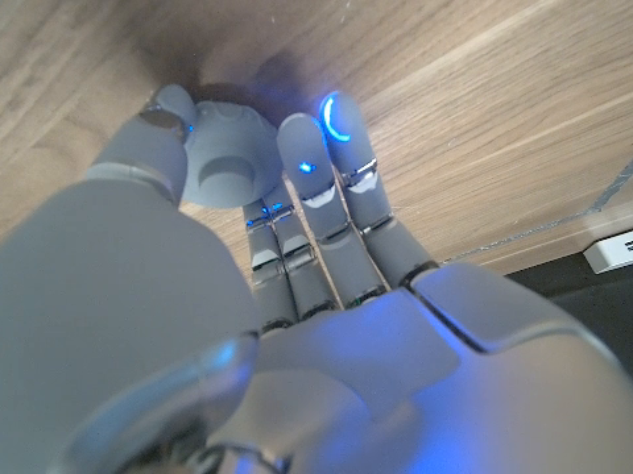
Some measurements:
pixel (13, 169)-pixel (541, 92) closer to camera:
pixel (13, 169)
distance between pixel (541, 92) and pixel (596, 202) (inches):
10.9
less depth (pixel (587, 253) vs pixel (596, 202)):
pixel (596, 202)
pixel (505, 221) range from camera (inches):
13.8
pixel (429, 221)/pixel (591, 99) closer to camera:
pixel (591, 99)
